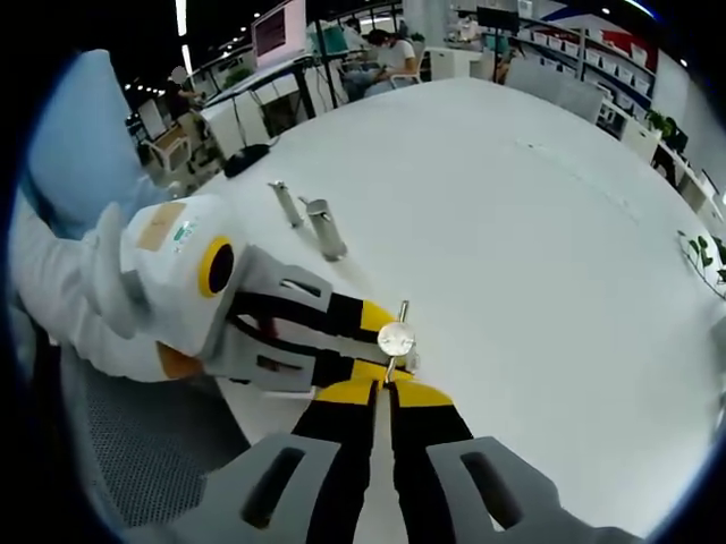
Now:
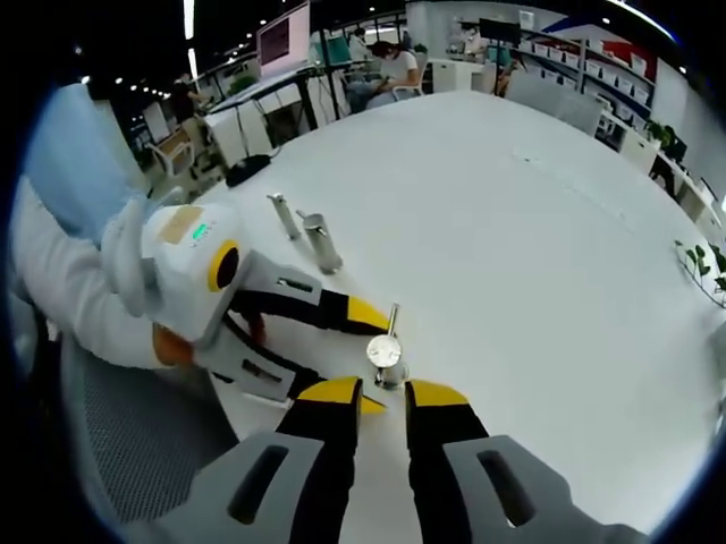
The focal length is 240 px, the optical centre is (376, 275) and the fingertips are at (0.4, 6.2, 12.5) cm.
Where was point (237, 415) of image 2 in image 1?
[248, 420]
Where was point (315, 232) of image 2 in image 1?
[319, 218]
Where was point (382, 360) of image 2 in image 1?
[393, 348]
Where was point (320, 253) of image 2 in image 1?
[323, 239]
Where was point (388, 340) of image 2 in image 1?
[400, 327]
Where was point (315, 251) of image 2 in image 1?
[319, 236]
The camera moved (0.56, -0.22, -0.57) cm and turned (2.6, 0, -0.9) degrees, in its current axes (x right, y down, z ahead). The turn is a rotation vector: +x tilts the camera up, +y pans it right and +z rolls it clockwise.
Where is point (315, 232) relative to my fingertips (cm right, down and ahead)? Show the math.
Match in image 1: (319, 218)
Lens distortion: small
With the camera's turn undone = (319, 218) rotated by (-2.6, 0, 0.9) degrees = (320, 229)
Shift in x = 320 − 315 = 5 px, too small to triangulate
Estimated depth ≈ 19.9 cm
Right of the camera ≈ -5.2 cm
Down from the camera ≈ -3.7 cm
Offset = (right, down, depth) − fingertips = (-5.2, -3.7, 19.9) − (0.4, 6.2, 12.5) = (-5.6, -9.9, 7.4) cm
Between the fingers? no
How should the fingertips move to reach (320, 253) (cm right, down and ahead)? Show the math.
Match in image 1: (323, 239)
Lens distortion: small
With the camera's turn undone = (323, 239) rotated by (-2.6, 0, 0.9) degrees = (324, 249)
Shift in x = 324 − 320 = 4 px, too small to triangulate
Estimated depth ≈ 22.3 cm
Right of the camera = (x − centre x) × depth ÷ focal length = (320 − 376) × 22.3 ÷ 240 = -5.2 cm
Down from the camera = (y − centre y) × depth ÷ focal length = (253 − 275) × 22.3 ÷ 240 = -2.0 cm
Offset = (right, down, depth) − fingertips = (-5.2, -2.0, 22.3) − (0.4, 6.2, 12.5) = (-5.6, -8.2, 9.8) cm
Between the fingers? no
